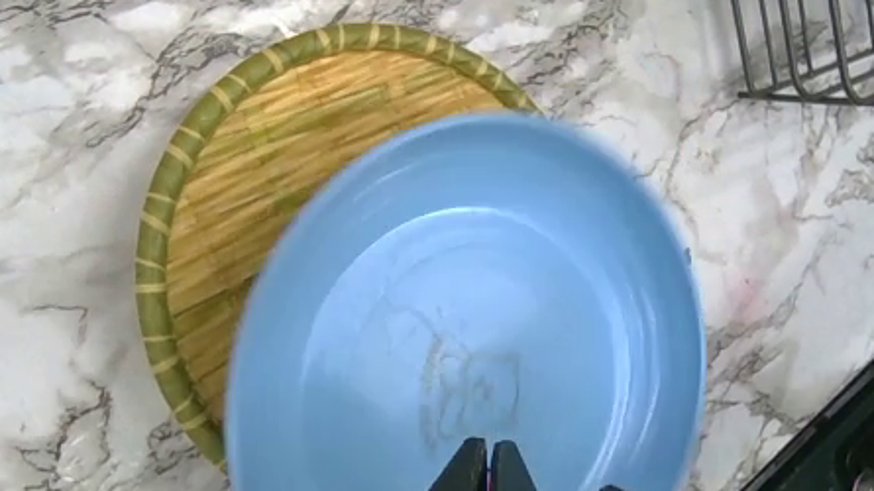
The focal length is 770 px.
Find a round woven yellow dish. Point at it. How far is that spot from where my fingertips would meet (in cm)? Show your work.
Where the fingertips would meet: pixel (490, 456), depth: about 14.9 cm
Round woven yellow dish: pixel (328, 93), depth: about 26.2 cm
Forward = object depth - fingertip depth = 26.2 - 14.9 = 11.3 cm
Right of the fingertips: about -6.0 cm
Down from the fingertips: about -11.0 cm
Total distance = sqrt(forward^2 + right^2 + down^2) = sqrt(11.3^2 + (-6.0)^2 + (-11.0)^2) = 16.9 cm
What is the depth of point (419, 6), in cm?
29.4
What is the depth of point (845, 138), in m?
0.457
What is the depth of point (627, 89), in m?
0.357
